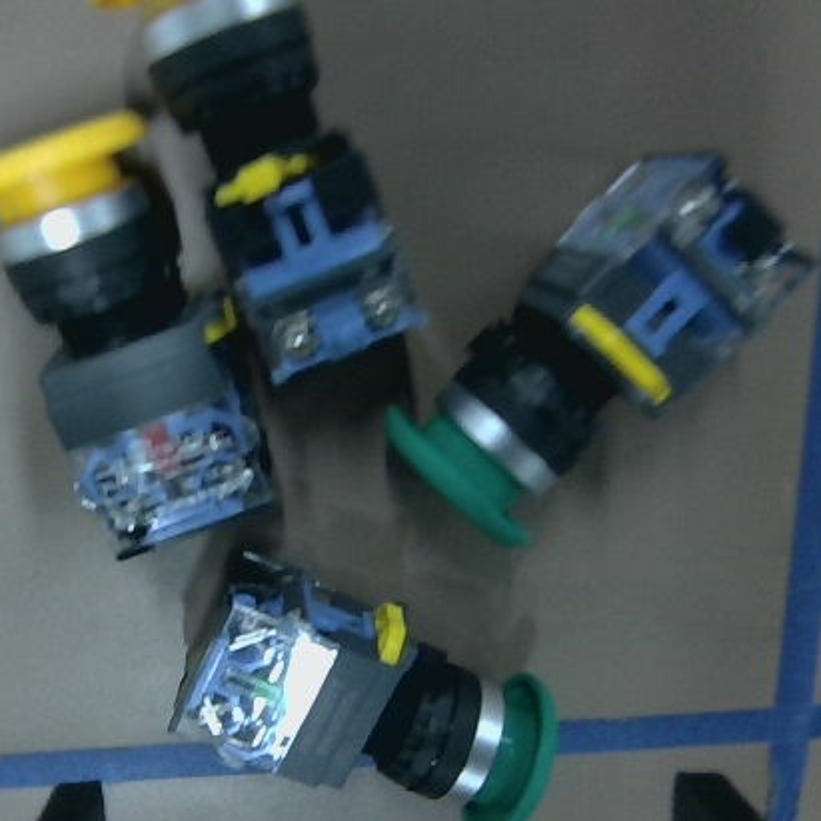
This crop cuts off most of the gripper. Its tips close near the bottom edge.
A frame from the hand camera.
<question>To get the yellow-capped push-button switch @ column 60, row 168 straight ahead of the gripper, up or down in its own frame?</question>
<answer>up</answer>
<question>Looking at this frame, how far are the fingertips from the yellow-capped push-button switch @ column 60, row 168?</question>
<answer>~125mm</answer>
